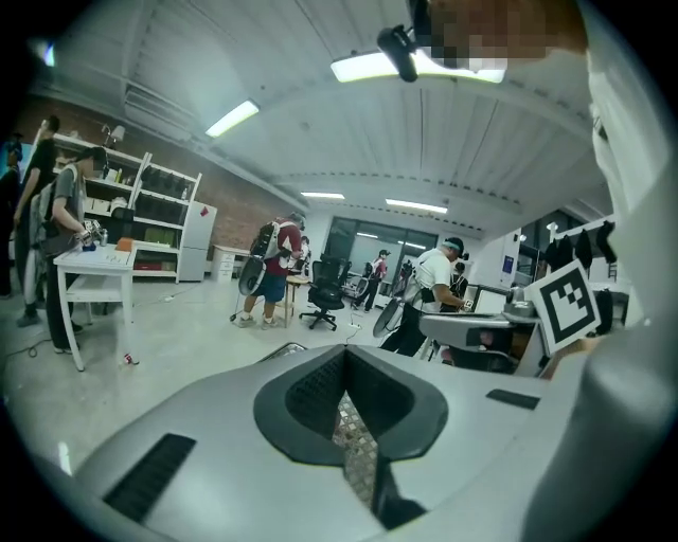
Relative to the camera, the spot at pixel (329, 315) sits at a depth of 2.82 m.
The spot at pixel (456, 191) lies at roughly 2.33 m from the camera.
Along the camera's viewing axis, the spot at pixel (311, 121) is 1.76 m out.
